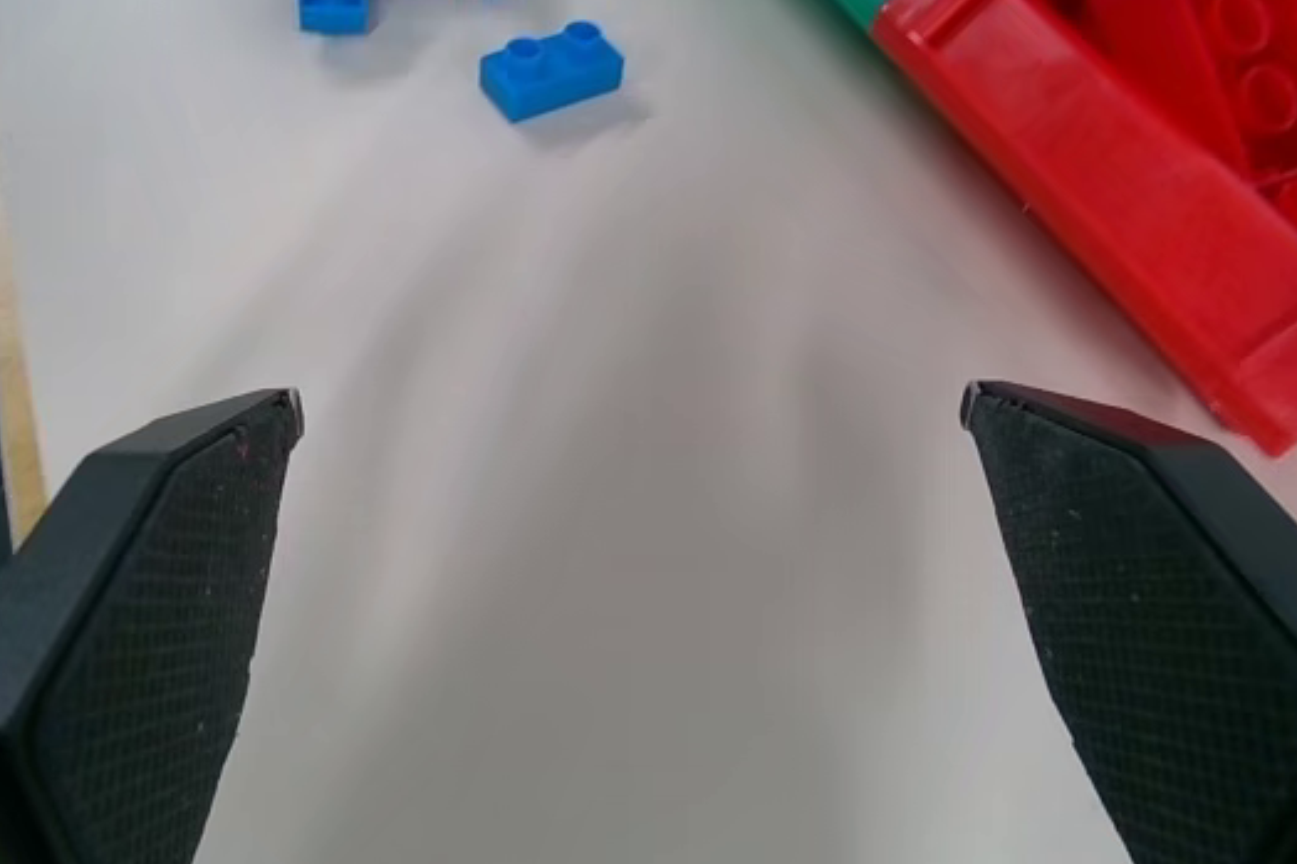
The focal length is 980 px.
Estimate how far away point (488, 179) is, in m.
0.218
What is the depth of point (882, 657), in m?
0.155
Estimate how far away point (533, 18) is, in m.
0.256
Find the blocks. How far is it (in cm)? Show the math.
Location: (555, 70)
Edge pixels: (485, 92), (614, 48)
Span in pixels = sqrt((614 - 485)^2 + (92 - 48)^2) = 136 px
Actual span ≈ 3.3 cm
Distance = focal length * actual span / span in pixels = 980 * 3.3 / 136 = 23.8 cm
